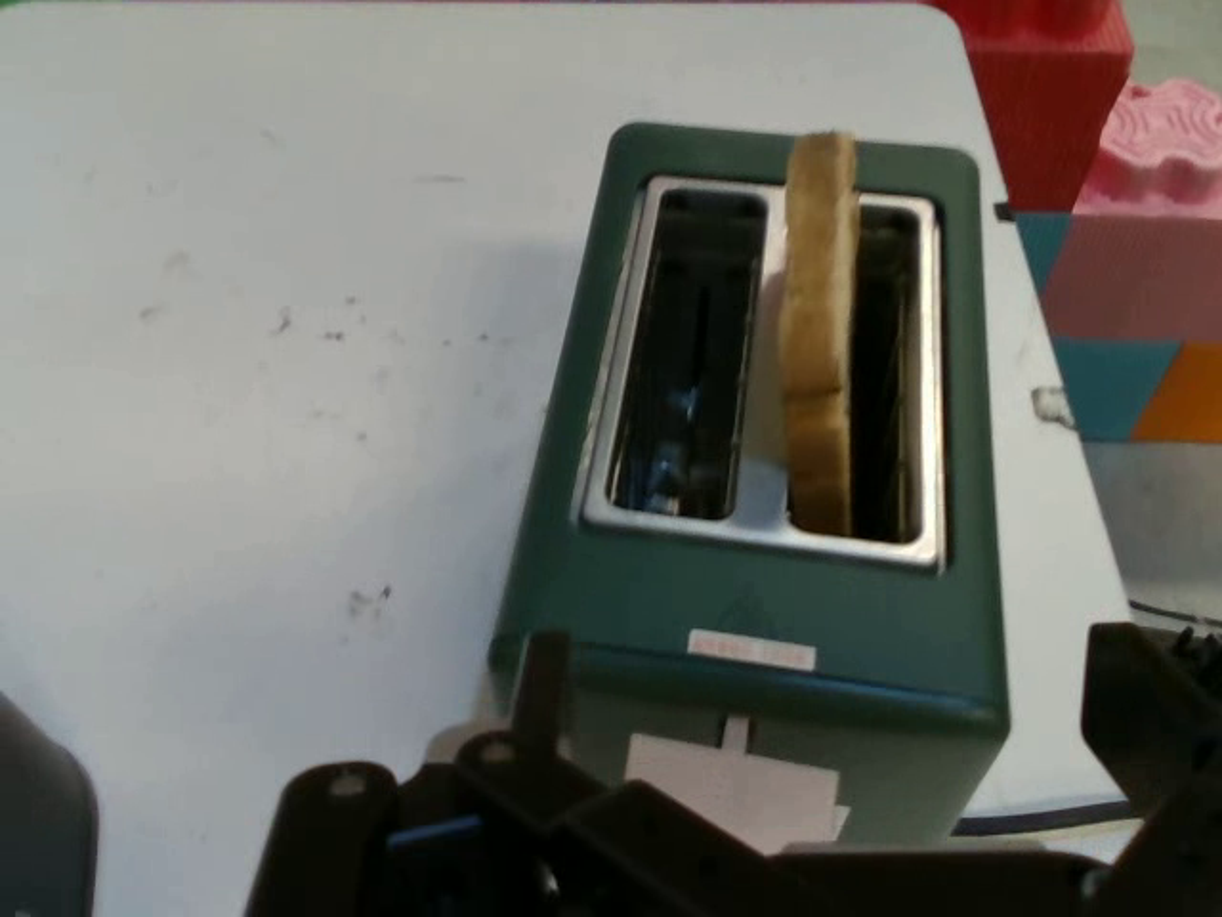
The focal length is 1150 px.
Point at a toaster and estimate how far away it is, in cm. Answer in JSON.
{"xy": [764, 633], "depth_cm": 28.4}
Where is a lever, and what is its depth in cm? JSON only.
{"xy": [737, 784], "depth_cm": 30.1}
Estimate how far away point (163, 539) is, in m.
0.498
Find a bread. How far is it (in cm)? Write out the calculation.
Pixel: (821, 363)
Edge pixels: (779, 332), (850, 334)
Span in pixels = √((850 − 779)² + (334 − 332)²) = 71 px
True span ≈ 1.8 cm
Distance from the camera = focal length × true span ÷ span in pixels = 1150 × 1.8 ÷ 71 = 29.2 cm
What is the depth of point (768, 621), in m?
0.286
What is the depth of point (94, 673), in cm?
46.2
